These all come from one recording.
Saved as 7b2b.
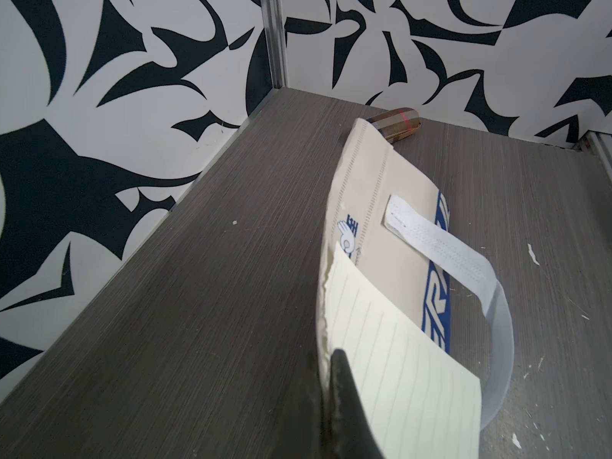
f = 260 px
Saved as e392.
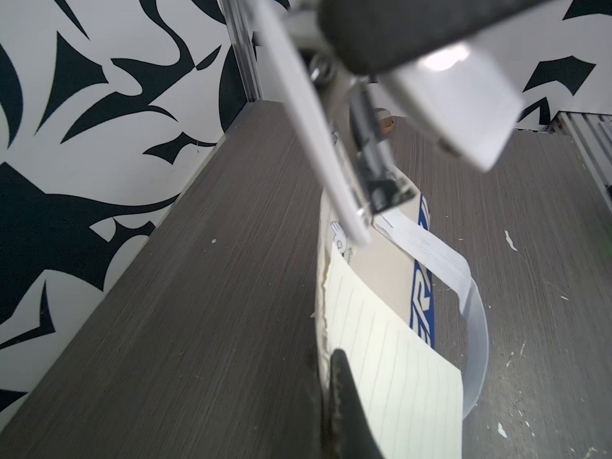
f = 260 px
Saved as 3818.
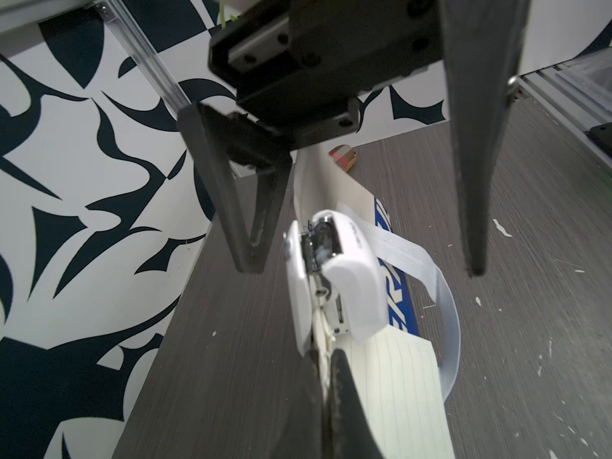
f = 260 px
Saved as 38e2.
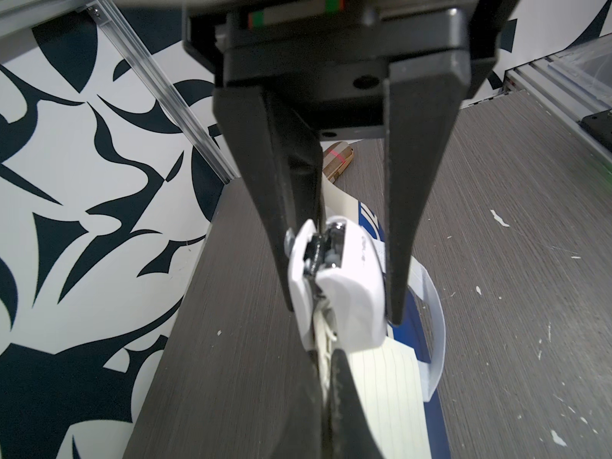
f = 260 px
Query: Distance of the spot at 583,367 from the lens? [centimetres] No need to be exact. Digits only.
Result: 24
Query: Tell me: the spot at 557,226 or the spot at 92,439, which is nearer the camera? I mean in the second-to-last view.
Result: spot at 557,226
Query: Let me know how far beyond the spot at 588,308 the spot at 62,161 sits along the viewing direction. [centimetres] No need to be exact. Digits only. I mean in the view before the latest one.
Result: 14
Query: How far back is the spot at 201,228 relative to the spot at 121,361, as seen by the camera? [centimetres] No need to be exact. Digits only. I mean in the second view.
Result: 11
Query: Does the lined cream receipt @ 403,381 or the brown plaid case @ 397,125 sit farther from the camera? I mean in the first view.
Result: brown plaid case
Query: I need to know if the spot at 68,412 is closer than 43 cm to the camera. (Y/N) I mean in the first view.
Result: Y
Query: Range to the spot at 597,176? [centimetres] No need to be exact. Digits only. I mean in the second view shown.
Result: 42
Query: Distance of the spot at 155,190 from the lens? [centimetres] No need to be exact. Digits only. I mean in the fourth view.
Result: 54
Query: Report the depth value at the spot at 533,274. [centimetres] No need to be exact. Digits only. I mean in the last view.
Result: 30
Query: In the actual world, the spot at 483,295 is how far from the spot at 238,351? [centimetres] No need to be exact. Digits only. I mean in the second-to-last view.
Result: 34
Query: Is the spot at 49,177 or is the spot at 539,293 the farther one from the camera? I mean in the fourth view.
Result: spot at 49,177
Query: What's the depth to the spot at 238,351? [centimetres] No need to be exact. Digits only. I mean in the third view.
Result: 40
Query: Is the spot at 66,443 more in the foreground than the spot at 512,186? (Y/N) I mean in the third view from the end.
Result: Y
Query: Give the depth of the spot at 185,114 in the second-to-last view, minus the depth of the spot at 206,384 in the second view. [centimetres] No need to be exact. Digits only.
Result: -19
